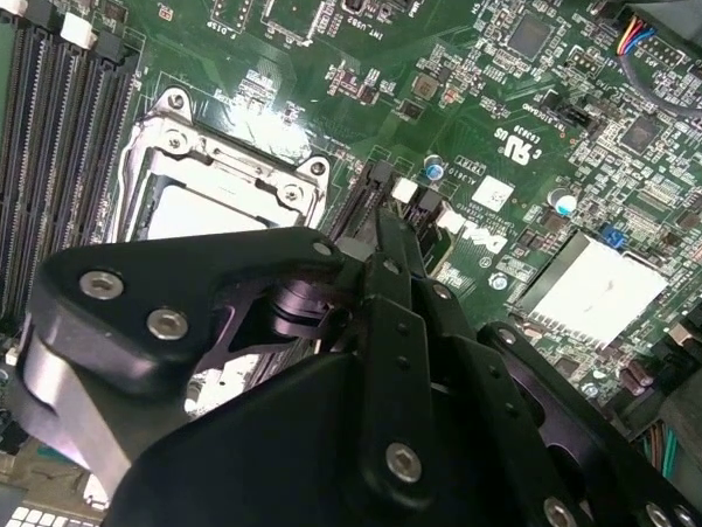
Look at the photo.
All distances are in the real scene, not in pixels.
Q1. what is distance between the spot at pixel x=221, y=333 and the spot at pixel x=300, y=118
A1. Approx. 97 mm.

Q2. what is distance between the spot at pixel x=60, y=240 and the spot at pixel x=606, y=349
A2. Approx. 253 mm.

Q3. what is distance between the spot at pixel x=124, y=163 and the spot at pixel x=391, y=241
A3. Approx. 106 mm.

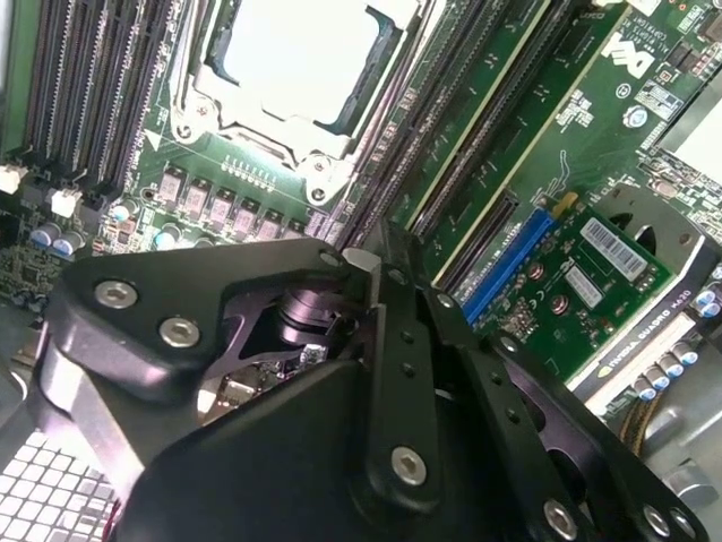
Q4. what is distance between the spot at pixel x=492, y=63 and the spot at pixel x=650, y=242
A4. Approx. 75 mm.

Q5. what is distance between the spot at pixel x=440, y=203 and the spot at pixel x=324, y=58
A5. Approx. 71 mm.

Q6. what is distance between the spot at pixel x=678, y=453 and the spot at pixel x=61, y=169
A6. Approx. 306 mm.

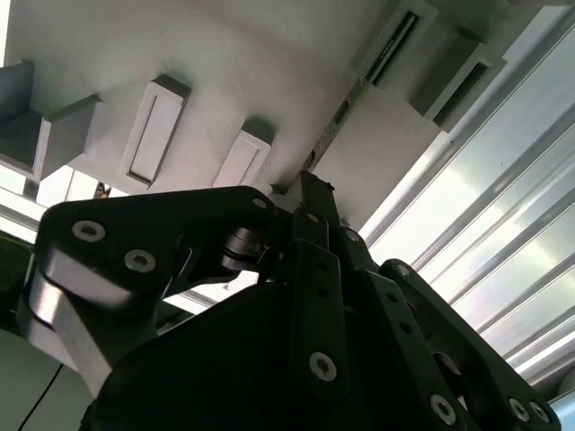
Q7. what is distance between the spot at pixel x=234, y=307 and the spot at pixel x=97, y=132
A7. Approx. 157 mm.

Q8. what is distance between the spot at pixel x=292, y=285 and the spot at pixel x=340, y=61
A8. Approx. 123 mm.

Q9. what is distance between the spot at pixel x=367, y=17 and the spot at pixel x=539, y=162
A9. Approx. 127 mm.

